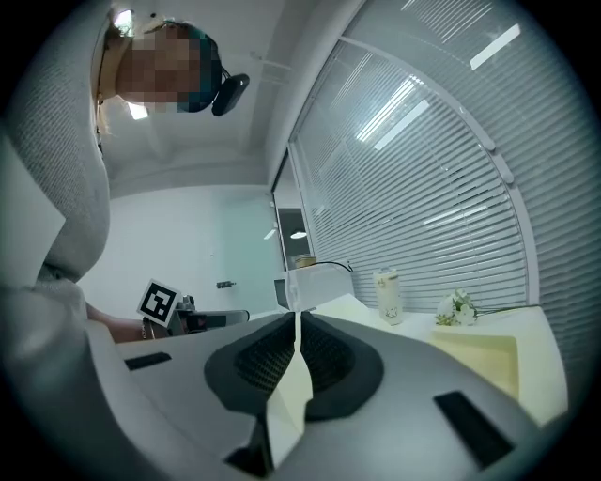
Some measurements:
**Question:** Which is closer to where the photo was taken from, pixel <192, 156> or pixel <264, 290>?
**Answer:** Pixel <264, 290>

**Question:** For my depth test, please say which of the small jar @ <387, 296> and pixel <298, 113> is the farther object.
**Answer:** Pixel <298, 113>

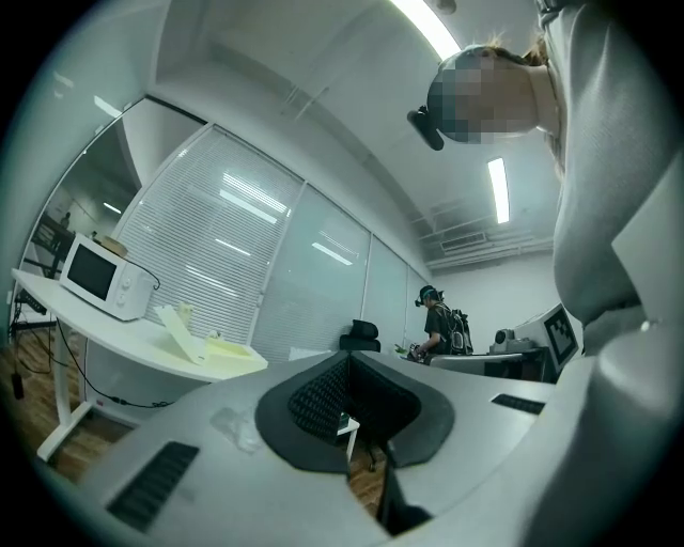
**Question:** Which is closer to where the photo was taken from, pixel <397, 204> or pixel <484, 359>?
**Answer:** Pixel <484, 359>

**Question:** For my depth test, please say which of pixel <322, 331> and pixel <278, 361> is the farther object.
**Answer:** Pixel <322, 331>

